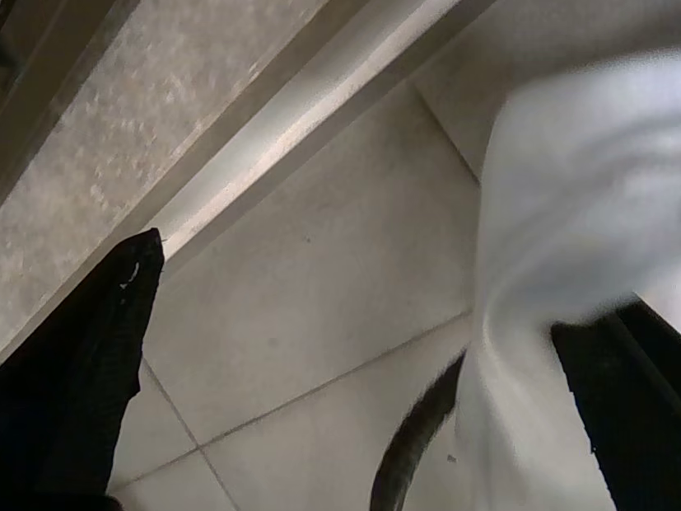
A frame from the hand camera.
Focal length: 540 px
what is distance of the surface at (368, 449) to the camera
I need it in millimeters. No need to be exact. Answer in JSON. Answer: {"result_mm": 698}
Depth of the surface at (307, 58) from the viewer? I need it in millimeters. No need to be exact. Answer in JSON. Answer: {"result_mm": 325}
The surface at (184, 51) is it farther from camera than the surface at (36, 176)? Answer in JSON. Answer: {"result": false}
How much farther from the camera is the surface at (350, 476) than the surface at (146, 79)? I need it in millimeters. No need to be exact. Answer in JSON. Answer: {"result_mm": 377}
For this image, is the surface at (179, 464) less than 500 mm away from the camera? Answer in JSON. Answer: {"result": false}
